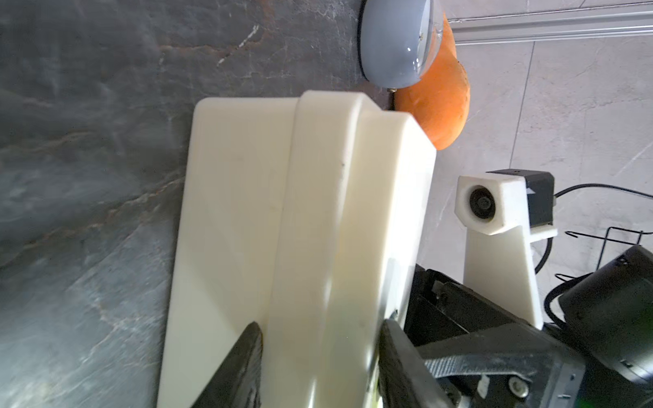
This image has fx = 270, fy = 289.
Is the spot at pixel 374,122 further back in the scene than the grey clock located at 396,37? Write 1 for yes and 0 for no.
0
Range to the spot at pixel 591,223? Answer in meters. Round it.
0.50
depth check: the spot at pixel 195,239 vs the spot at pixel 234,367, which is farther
spot at pixel 195,239
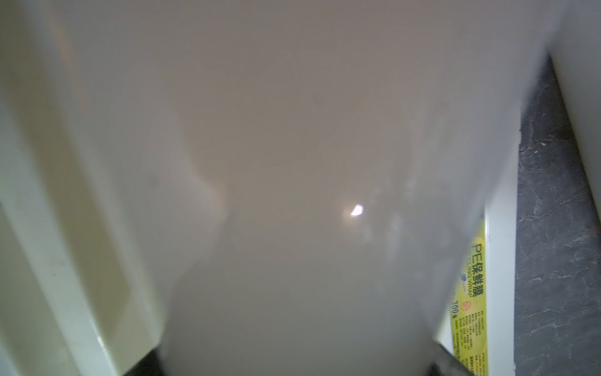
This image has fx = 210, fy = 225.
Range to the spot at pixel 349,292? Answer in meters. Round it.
0.16
